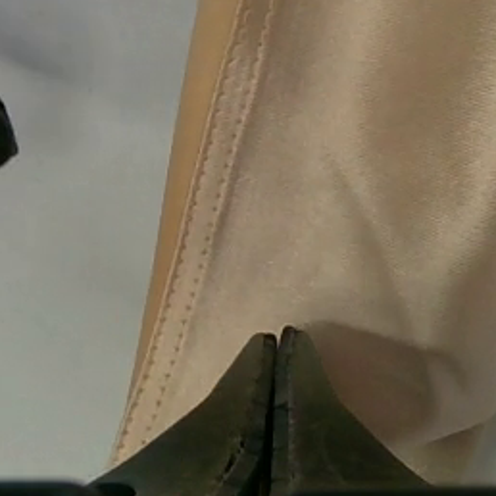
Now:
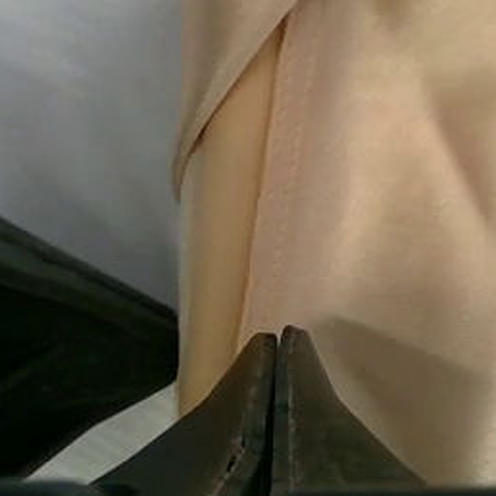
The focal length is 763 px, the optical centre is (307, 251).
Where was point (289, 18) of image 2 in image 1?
out of view
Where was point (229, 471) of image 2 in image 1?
on the gripper
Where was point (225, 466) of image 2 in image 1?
on the gripper
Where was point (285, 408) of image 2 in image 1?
on the gripper
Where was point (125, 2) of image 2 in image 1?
out of view
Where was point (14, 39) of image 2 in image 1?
out of view
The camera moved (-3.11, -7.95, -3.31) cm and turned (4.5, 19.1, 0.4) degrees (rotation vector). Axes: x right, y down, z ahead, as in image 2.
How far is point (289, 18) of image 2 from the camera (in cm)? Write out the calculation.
Same point in image 1: out of view, so can't triangulate
Depth ≈ 15.7 cm
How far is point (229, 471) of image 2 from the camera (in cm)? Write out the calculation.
Same point in image 1: it moves with the camera, so can't triangulate
Depth ≈ 8.2 cm
